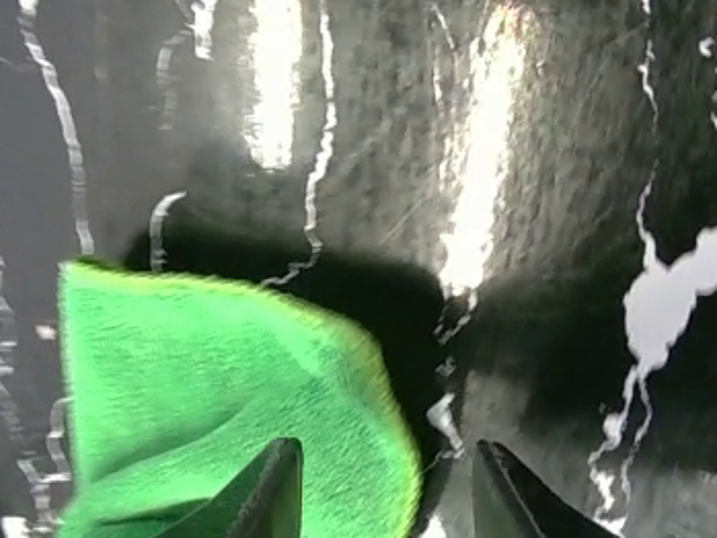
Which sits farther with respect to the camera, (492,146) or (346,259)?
(346,259)

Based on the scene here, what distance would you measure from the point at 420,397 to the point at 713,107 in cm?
7.8

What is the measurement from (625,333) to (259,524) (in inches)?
2.77

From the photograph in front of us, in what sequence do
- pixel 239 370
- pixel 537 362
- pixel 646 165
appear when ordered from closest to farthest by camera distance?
pixel 646 165
pixel 537 362
pixel 239 370

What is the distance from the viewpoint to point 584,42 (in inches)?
4.87

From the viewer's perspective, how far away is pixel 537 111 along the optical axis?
131mm

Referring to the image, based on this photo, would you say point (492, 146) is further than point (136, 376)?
No

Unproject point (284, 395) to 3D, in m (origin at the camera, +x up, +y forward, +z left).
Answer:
(-0.026, 0.167, 0.015)

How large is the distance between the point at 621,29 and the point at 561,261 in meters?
0.038

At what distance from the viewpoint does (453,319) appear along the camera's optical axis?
0.499ft

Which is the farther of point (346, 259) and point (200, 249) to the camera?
point (200, 249)

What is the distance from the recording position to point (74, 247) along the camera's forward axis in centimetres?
20.7

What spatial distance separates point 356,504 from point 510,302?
0.055 meters

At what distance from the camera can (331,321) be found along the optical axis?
15.2 centimetres

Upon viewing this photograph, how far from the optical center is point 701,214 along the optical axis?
122 mm

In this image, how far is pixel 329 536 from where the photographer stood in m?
0.170

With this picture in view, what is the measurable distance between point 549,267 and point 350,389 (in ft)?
0.148

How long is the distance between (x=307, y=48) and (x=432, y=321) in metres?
0.055

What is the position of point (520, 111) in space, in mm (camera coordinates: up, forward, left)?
(25, 133, -26)

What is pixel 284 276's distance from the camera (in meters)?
0.172

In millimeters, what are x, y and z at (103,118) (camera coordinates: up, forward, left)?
(33, 185, 57)

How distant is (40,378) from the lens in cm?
23.7

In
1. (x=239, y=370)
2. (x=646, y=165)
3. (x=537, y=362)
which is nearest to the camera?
(x=646, y=165)
